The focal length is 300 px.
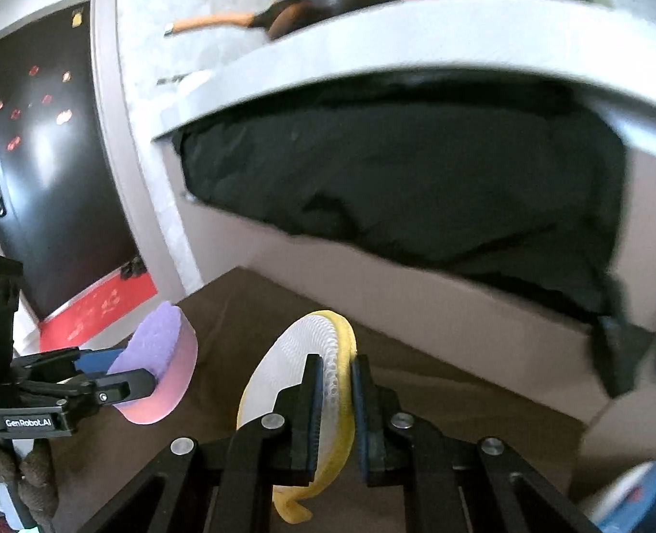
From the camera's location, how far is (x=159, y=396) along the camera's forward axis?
0.154 m

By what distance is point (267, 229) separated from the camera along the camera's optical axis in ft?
1.467

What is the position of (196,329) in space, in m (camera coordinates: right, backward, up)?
(-0.196, -0.404, -0.091)

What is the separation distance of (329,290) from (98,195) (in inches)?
81.62

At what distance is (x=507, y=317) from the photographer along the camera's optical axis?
0.229 m

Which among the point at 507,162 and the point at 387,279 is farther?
the point at 387,279

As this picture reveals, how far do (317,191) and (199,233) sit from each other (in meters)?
0.492

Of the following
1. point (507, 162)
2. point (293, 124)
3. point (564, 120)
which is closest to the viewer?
point (564, 120)

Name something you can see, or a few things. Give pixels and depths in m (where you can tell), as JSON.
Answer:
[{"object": "cardboard box", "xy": [435, 317], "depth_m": 0.292}, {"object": "pan", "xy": [310, 8]}, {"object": "black bag", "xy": [411, 177], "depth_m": 0.228}]

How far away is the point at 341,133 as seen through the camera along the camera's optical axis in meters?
0.254

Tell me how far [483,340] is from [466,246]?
104 millimetres

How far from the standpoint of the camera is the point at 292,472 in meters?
0.060

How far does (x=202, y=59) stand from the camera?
2.078 feet

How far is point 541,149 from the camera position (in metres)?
0.147

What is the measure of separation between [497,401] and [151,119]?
0.892 m

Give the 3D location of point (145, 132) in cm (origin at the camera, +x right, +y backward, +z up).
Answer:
(-46.8, -60.0, 35.1)

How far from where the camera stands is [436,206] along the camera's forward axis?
224mm

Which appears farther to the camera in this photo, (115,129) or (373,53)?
(115,129)
